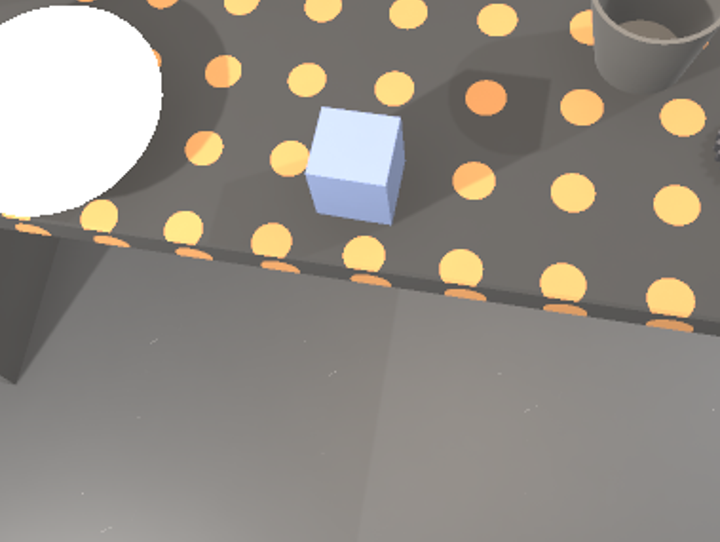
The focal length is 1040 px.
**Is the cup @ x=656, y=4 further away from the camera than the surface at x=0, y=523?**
no

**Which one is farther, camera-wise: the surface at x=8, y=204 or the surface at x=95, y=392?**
the surface at x=95, y=392

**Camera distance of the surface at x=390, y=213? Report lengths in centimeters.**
64.5 cm

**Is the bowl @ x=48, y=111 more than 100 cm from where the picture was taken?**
no

